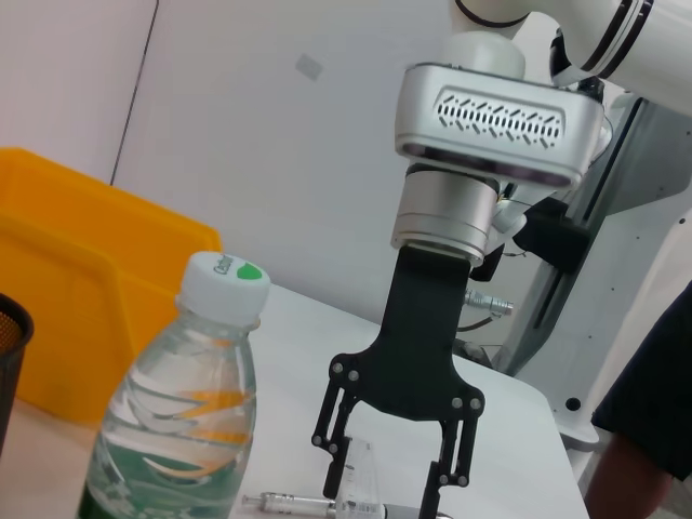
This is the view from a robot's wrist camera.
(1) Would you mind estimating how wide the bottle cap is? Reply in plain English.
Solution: Roughly 1.2 in.
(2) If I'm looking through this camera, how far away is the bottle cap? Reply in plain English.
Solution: That's 9.1 in.
